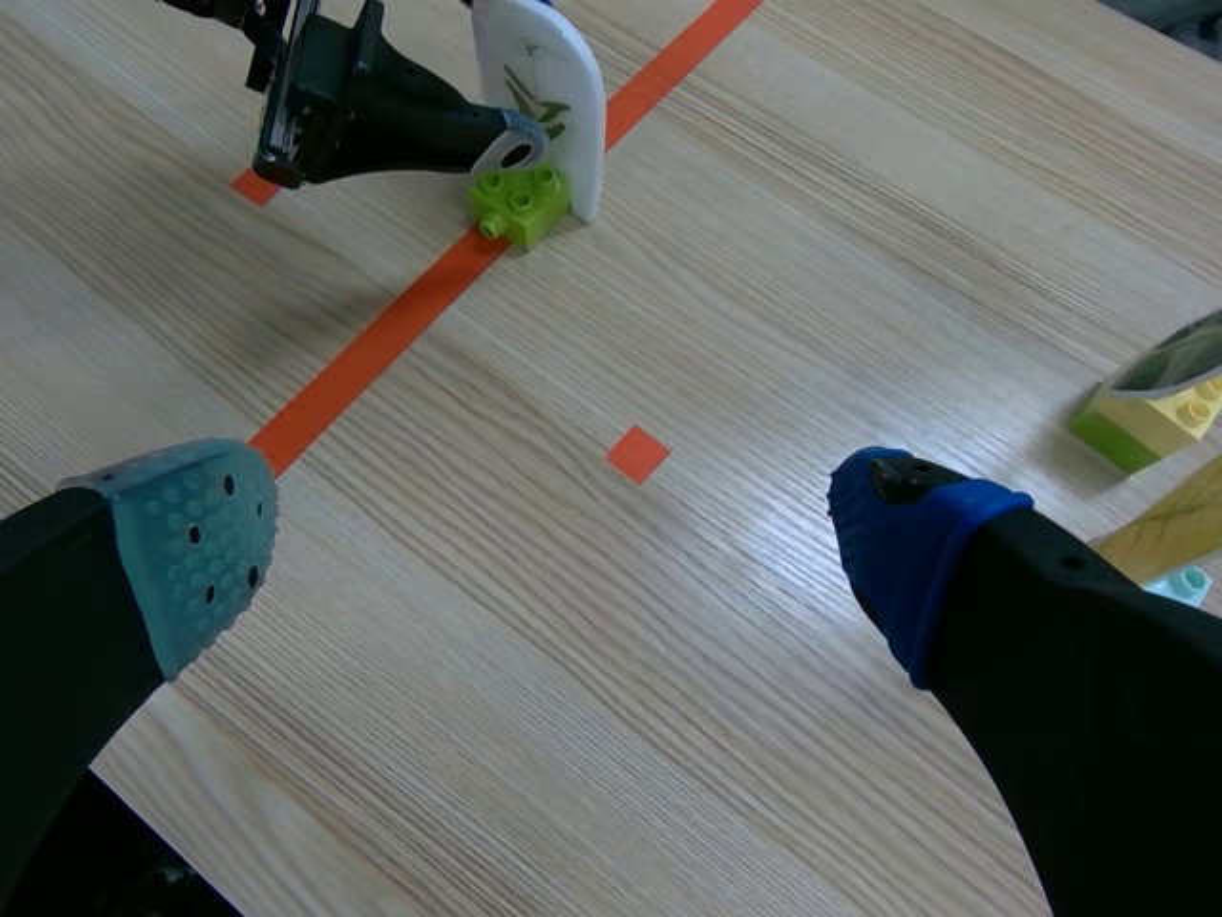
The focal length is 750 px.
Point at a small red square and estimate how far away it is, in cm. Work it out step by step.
Pixel: (638, 453)
Endpoints: (622, 473), (652, 436)
Size in the image = sqrt((652 - 622)^2 + (473 - 436)^2) = 48 px
Actual size ≈ 2.1 cm
Depth = focal length * actual size / size in the image = 750 * 2.1 / 48 = 32.8 cm
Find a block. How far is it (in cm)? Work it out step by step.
Pixel: (520, 205)
Endpoints: (475, 216), (569, 201)
Size in the image = sqrt((569 - 475)^2 + (216 - 201)^2) = 95 px
Actual size ≈ 4.4 cm
Depth = focal length * actual size / size in the image = 750 * 4.4 / 95 = 34.7 cm
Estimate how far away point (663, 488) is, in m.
0.313
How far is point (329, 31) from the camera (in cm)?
25.2
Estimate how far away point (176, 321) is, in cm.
32.0
